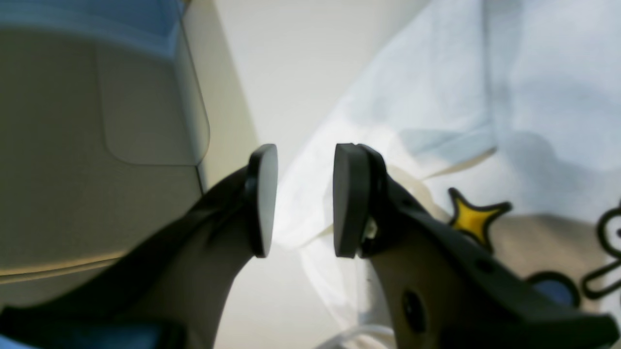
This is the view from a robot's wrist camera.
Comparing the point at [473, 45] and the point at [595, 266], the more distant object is the point at [473, 45].
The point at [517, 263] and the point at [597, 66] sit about 0.074 metres from each other.
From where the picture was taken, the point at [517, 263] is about 0.102 metres away.
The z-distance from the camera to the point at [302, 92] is 0.201 metres.
